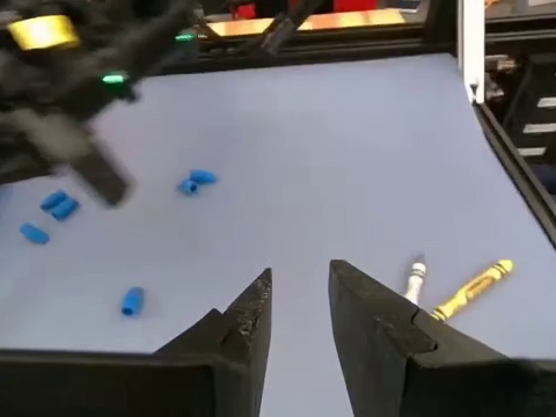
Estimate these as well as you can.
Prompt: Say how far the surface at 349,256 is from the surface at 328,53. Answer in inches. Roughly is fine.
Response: 12

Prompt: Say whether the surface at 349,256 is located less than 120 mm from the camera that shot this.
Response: No.

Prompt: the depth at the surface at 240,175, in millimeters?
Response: 356

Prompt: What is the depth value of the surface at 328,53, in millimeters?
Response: 487

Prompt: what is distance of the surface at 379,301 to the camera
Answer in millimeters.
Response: 79

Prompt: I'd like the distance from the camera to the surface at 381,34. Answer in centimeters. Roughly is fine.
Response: 51

